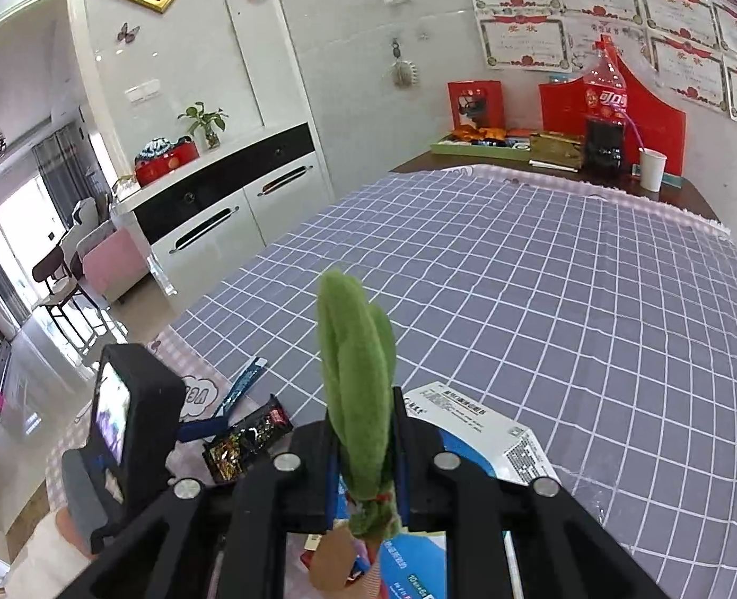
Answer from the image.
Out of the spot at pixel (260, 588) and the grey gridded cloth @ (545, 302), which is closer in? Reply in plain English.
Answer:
Of the spot at pixel (260, 588) and the grey gridded cloth @ (545, 302), the shallower in depth is the spot at pixel (260, 588).
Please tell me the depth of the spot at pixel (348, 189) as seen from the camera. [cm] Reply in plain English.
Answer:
The spot at pixel (348, 189) is at a depth of 149.6 cm.
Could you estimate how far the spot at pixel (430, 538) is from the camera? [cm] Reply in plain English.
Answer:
The distance between the lens and the spot at pixel (430, 538) is 13.1 cm.
